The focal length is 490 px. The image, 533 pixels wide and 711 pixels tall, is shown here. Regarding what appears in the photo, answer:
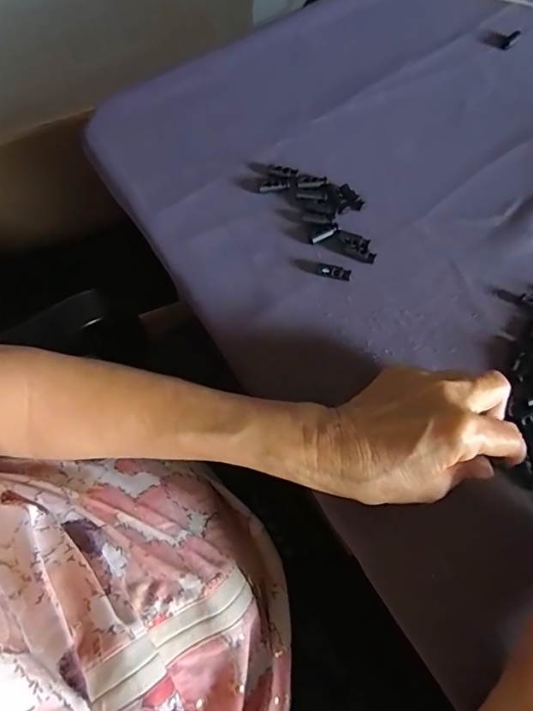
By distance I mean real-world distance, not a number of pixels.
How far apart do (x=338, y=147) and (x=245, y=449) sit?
10.85 inches

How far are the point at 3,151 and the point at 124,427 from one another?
65.1 cm

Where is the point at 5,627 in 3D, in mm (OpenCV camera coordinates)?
(-101, 105, 189)

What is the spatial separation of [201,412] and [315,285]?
0.138m

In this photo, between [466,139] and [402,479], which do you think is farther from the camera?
[466,139]

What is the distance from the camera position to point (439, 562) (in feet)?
1.045

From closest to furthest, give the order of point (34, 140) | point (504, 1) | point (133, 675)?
1. point (133, 675)
2. point (504, 1)
3. point (34, 140)

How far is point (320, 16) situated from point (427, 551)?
470mm

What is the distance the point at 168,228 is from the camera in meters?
0.372

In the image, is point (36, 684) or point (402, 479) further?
point (402, 479)

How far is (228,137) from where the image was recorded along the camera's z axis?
1.337ft

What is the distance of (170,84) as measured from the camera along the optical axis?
0.432 m

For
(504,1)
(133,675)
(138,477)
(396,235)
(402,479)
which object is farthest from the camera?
(504,1)

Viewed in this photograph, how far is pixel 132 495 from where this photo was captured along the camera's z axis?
0.310 meters

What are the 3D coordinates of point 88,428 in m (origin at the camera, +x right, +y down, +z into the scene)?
(-0.100, 0.041, 0.275)

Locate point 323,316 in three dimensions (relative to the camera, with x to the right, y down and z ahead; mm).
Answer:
(41, -28, 347)

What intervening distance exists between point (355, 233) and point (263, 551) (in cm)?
24.8

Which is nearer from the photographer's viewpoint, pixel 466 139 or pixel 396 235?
pixel 396 235

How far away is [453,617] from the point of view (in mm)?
303

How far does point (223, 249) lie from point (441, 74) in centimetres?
26.3

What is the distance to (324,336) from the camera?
13.55 inches

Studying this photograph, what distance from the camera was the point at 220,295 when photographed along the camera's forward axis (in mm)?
354

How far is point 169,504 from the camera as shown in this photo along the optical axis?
0.317 metres
